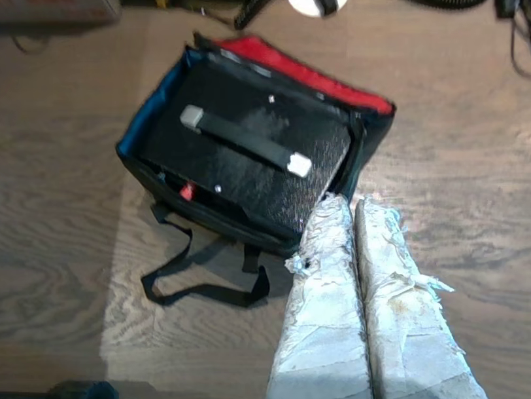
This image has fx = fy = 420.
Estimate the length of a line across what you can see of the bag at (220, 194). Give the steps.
True size: about 45.5 cm
Edges: (160, 304), (295, 59)
Size in pixels = sqrt((295 - 160)^2 + (304 - 59)^2) = 280 px
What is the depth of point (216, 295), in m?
0.631
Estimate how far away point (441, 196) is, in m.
0.661
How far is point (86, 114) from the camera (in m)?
0.710
